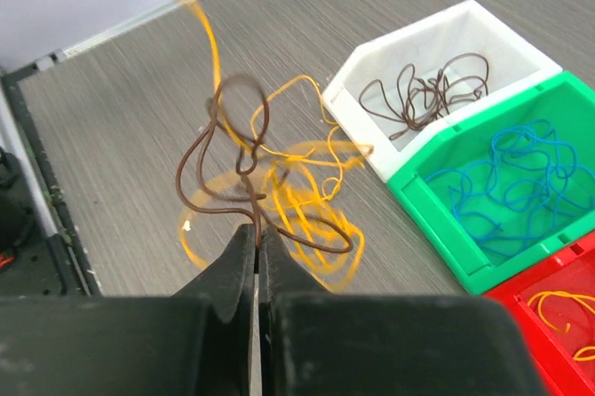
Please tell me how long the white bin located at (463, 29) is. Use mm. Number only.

189

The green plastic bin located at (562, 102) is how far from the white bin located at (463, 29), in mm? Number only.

124

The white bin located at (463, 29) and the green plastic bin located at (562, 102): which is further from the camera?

white bin

